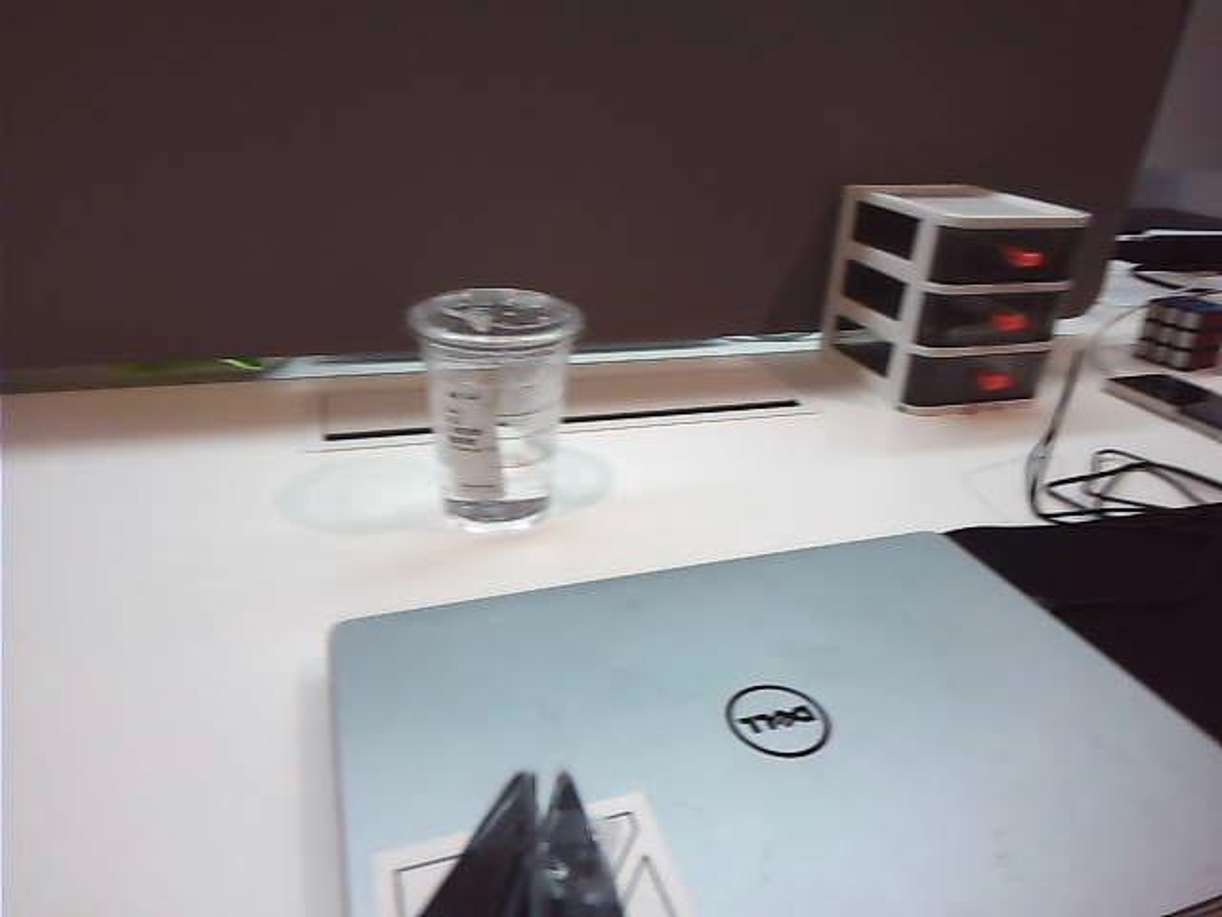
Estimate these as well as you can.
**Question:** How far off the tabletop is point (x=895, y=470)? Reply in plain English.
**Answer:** Its height is 0 mm.

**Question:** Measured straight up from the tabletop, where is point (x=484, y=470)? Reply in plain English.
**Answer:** Its height is 39 mm.

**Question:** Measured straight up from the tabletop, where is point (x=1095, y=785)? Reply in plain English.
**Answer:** Its height is 19 mm.

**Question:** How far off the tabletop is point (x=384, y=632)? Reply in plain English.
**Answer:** Its height is 21 mm.

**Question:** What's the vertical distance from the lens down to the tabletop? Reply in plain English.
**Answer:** It's 247 mm up.

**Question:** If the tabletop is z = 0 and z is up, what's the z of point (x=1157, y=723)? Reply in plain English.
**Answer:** It's 19 mm up.

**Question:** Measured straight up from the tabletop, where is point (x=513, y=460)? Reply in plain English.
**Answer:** Its height is 44 mm.

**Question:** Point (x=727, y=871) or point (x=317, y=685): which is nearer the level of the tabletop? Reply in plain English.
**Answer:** Point (x=317, y=685) is lower.

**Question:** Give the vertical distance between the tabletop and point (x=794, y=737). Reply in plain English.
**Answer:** Its height is 20 mm.

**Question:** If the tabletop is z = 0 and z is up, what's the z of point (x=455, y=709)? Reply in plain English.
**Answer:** Its height is 21 mm.

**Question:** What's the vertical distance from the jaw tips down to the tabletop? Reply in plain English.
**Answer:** The drop is 173 mm.

